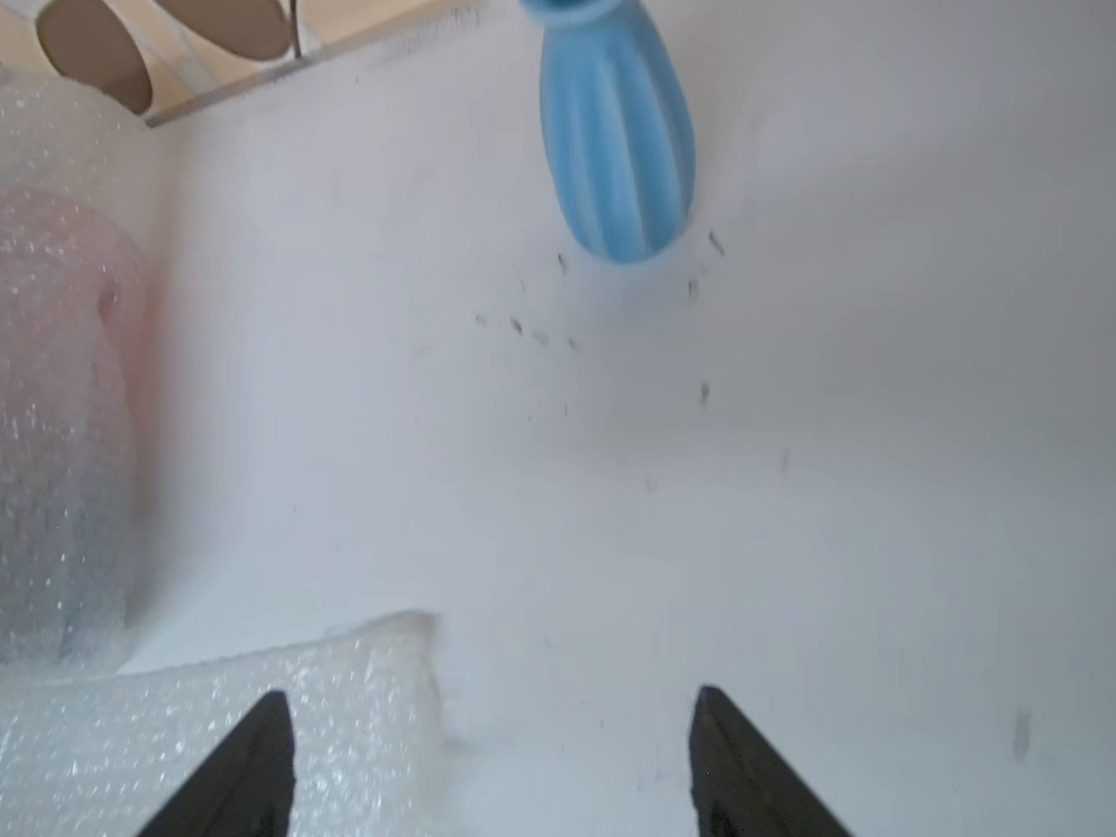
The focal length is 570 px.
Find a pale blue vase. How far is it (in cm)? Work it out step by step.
Location: (619, 141)
Edge pixels: (541, 103), (673, 71)
Span in pixels = √((673 − 541)² + (103 − 71)²) = 136 px
Actual span ≈ 4.9 cm
Depth = focal length × actual span ÷ span in pixels = 570 × 4.9 ÷ 136 = 20.5 cm
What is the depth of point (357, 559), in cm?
28.0
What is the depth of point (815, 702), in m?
0.208
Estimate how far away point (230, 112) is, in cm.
43.4
